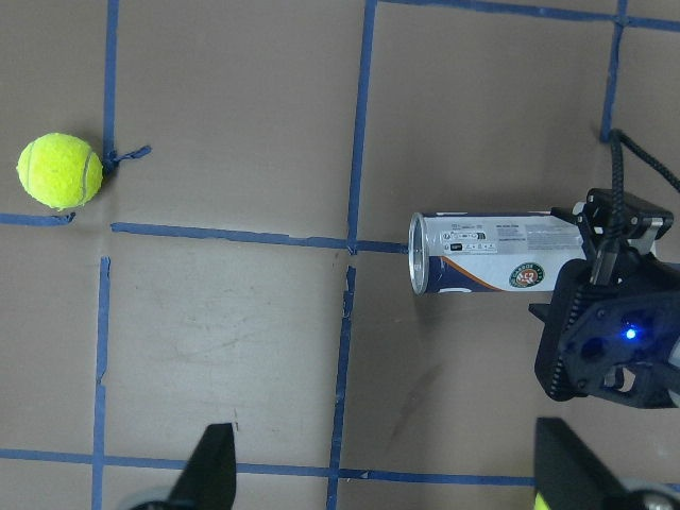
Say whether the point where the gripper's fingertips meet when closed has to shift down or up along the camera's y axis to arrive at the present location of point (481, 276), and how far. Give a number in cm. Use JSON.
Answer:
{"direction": "up", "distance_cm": 3.9}

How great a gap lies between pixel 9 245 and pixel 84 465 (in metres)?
0.235

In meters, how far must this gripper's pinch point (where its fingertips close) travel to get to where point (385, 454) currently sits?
0.385

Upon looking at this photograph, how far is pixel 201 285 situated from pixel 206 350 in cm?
6.6

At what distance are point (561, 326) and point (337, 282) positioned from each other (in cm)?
23.5

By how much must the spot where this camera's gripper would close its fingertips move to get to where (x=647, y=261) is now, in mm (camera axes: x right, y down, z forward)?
(189, -53, 165)

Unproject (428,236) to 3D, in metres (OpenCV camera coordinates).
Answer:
(0.073, -0.015, 0.425)

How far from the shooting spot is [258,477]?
1.676 feet

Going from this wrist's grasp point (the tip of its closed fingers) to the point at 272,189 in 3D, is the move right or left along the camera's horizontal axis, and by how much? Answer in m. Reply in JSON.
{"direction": "left", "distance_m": 0.083}

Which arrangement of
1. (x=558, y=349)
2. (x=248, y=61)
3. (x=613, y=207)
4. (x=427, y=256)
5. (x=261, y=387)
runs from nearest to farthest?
(x=558, y=349) → (x=613, y=207) → (x=427, y=256) → (x=248, y=61) → (x=261, y=387)

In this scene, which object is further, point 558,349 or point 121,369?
point 121,369

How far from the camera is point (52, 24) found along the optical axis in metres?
0.458

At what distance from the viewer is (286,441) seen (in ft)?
1.666

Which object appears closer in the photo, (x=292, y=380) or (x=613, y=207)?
(x=613, y=207)

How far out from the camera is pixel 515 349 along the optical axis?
50.8 centimetres

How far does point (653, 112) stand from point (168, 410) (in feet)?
1.883

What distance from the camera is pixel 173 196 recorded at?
1.570 ft

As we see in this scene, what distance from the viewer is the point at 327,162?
0.481 meters

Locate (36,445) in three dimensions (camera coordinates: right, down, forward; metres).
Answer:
(-0.314, 0.196, 0.498)

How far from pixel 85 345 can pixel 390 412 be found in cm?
31.5

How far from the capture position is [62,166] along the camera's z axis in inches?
16.33

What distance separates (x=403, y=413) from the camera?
510 mm

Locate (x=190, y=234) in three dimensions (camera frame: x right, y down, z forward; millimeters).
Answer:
(-151, -19, 483)

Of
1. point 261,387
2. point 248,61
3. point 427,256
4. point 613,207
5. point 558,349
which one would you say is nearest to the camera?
point 558,349

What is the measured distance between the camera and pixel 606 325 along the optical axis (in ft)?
0.957

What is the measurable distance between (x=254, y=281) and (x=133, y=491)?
0.836 feet

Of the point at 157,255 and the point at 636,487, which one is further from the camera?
the point at 636,487
